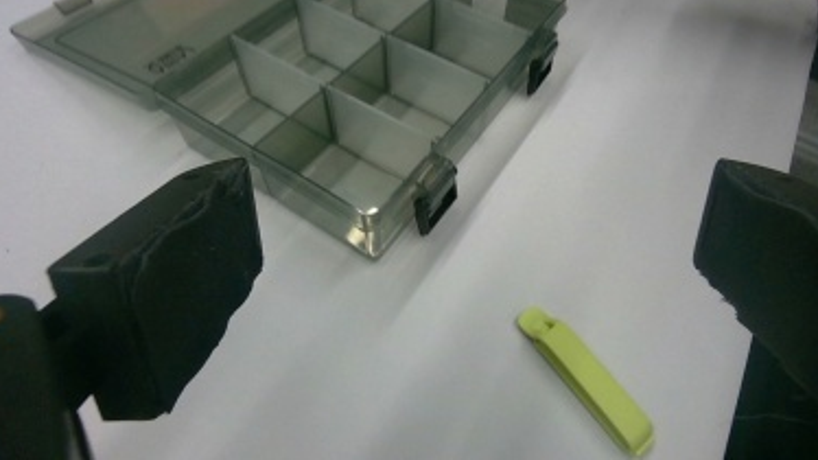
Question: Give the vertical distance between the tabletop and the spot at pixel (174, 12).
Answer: 0 mm.

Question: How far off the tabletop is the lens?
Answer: 197 mm.

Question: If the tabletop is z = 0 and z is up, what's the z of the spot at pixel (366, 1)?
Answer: 20 mm.

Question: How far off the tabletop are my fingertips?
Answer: 107 mm.

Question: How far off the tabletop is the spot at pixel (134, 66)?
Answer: 15 mm.

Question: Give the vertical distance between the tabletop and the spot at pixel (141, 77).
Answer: 18 mm.

